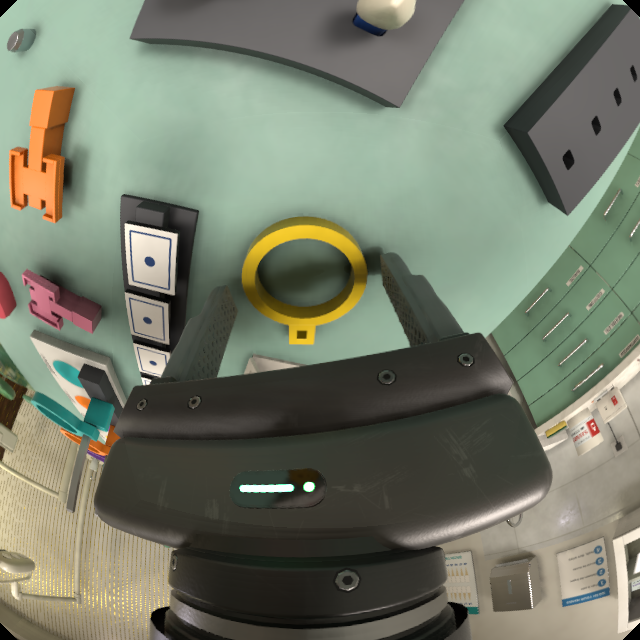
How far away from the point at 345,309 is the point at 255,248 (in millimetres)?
69

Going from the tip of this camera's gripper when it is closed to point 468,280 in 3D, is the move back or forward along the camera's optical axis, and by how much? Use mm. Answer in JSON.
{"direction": "forward", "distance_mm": 20}

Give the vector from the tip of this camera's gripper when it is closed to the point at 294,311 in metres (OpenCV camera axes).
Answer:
(-0.008, 0.015, 0.024)

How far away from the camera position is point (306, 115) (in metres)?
0.10

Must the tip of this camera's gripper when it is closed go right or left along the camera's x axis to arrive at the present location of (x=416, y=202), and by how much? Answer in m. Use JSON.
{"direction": "right", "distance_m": 0.062}

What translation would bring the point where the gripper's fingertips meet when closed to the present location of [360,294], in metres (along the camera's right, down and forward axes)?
(0.034, 0.005, 0.009)

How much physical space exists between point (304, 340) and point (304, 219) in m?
0.09

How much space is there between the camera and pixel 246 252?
14.7 cm

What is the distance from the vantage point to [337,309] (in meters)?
0.17

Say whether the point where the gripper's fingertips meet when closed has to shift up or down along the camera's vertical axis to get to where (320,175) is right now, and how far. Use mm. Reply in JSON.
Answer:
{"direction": "up", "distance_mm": 51}

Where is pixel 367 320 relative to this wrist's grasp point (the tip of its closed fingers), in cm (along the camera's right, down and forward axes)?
(4.4, 2.1, 4.3)

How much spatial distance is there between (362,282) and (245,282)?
6.8 centimetres

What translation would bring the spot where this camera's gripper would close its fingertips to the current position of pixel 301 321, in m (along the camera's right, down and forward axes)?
(-0.003, 0.022, 0.023)

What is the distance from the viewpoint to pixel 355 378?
0.202 ft

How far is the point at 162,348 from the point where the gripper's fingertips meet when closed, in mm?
126

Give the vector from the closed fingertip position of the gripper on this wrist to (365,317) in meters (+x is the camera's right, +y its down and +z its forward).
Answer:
(0.042, 0.019, 0.041)

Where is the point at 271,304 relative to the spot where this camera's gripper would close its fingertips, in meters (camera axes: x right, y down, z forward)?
(-0.022, 0.011, 0.016)

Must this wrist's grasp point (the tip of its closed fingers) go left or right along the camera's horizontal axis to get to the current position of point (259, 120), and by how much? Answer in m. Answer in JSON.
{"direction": "left", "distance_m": 0.019}

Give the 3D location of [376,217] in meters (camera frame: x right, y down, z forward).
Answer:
(0.031, -0.056, 0.137)

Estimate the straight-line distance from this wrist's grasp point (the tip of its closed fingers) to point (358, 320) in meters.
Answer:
0.06
